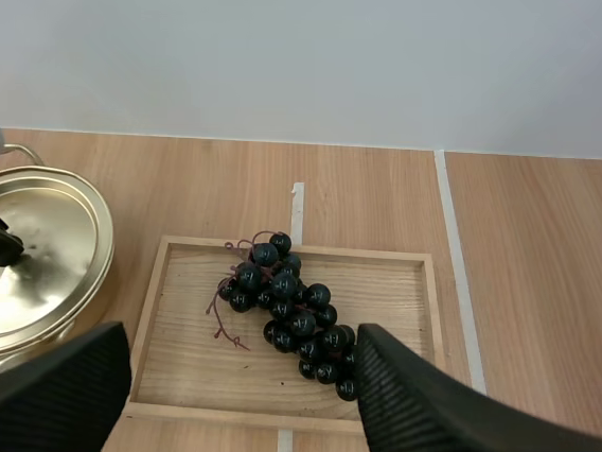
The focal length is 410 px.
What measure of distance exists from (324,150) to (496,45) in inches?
7.93

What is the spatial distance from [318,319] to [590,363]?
9.80 inches

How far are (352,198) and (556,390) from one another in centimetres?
25.7

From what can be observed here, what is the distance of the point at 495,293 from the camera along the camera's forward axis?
40.1 centimetres

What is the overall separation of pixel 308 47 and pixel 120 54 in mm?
184

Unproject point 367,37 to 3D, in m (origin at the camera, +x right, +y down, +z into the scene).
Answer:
(0.059, -0.168, 0.370)

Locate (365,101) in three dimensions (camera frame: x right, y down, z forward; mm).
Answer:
(67, -131, 436)

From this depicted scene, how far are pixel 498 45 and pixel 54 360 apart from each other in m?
0.414

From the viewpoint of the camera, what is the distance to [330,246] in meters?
0.422

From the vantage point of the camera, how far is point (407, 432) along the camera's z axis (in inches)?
3.11

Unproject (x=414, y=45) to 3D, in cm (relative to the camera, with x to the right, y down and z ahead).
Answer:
(10.3, -16.4, 37.5)

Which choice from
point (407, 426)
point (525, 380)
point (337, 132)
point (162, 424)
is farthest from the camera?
point (337, 132)

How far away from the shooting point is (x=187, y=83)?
0.425m

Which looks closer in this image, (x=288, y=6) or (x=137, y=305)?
(x=288, y=6)

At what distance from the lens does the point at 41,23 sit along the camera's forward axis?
14.57 inches

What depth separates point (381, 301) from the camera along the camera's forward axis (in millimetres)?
385

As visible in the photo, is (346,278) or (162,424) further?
(346,278)

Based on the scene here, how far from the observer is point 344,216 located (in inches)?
17.38

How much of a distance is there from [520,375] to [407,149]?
0.873 ft

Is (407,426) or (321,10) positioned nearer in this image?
(407,426)

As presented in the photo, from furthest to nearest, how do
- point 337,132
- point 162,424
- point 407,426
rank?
point 337,132
point 162,424
point 407,426

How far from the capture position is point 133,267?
1.323 feet

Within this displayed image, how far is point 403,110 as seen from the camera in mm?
444
